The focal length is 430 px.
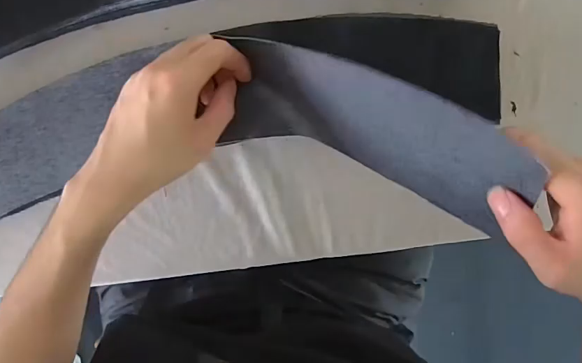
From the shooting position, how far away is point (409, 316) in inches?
18.39

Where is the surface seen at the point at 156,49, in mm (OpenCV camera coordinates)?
(-103, -105, 313)

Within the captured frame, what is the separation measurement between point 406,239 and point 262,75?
0.196 m

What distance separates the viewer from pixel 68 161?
32.2 cm

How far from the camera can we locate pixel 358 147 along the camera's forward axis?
295mm

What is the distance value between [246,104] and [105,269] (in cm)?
19.9

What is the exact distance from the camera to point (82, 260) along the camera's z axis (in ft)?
0.828

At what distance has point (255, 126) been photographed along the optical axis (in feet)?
1.080

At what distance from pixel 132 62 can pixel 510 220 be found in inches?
11.17

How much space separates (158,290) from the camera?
42.5cm

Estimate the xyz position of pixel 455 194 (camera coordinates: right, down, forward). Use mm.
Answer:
(100, 6, 249)

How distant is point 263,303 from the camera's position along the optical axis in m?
0.398

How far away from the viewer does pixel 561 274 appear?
0.643 feet

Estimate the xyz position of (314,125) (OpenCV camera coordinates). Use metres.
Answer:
(0.017, -0.042, 0.317)

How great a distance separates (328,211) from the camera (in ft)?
1.228
